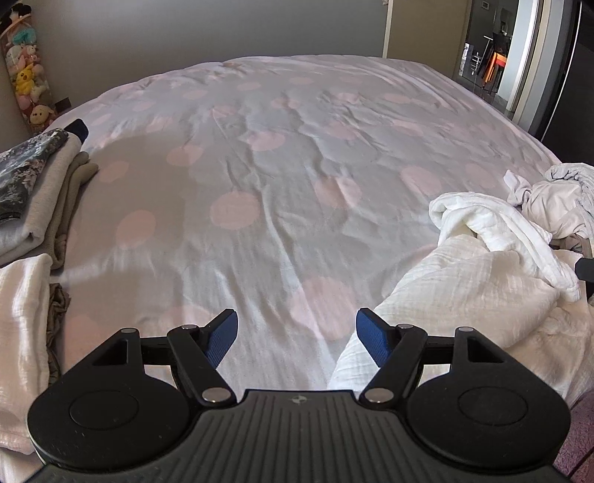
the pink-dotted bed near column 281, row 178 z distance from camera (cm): 41.3
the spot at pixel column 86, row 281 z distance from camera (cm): 29.3
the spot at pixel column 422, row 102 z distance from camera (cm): 63.6
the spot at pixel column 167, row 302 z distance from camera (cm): 28.0
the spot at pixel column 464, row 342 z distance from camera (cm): 8.0
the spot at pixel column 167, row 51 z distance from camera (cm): 128.0
